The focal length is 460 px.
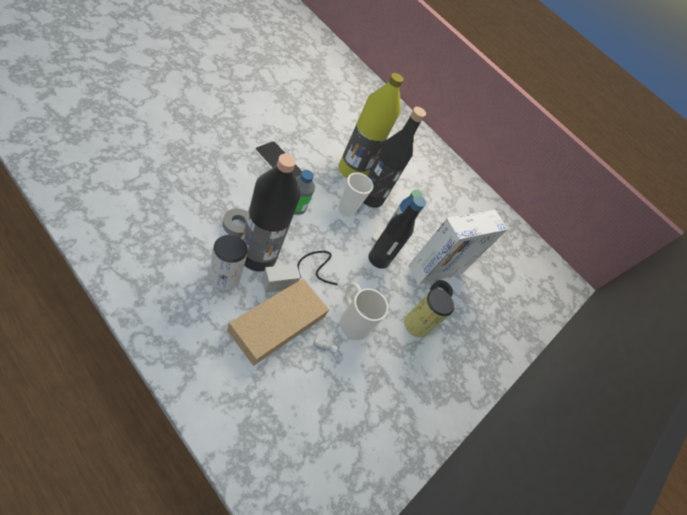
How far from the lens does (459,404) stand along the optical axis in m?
1.005

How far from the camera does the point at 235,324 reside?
901 mm

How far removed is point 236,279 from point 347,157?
48.1 cm

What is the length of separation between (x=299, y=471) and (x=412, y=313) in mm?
408

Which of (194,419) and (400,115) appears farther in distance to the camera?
(400,115)

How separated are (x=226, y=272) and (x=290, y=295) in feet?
0.478

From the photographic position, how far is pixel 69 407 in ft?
4.758

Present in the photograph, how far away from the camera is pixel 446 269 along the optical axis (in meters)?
1.135

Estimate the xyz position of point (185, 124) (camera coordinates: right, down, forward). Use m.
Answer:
(-0.412, -0.347, 1.194)

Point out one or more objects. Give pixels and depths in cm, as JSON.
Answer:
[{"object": "box", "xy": [276, 321], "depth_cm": 93.2}, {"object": "block", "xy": [280, 277], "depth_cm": 97.6}]

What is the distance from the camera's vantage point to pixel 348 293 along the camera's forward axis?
102.2 cm

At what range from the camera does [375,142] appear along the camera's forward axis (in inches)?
45.82

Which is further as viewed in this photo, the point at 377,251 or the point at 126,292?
the point at 377,251

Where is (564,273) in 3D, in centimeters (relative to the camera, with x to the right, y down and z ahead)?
(64.9, 4.7, 134.8)

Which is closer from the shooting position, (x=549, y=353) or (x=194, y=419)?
(x=194, y=419)

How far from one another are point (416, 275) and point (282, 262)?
336 mm

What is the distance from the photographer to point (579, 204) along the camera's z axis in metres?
1.277

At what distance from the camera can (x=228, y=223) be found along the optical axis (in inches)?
41.24
